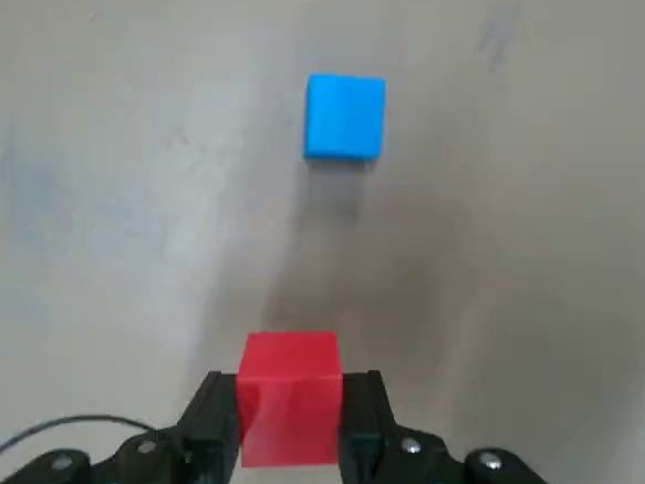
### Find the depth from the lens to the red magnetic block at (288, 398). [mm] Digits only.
126

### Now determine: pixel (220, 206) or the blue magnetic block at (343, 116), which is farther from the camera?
pixel (220, 206)

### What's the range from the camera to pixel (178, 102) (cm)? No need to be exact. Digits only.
22

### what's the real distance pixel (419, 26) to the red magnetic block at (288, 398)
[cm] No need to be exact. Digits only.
20

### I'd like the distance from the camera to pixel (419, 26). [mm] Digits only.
230

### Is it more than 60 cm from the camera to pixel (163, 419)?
no

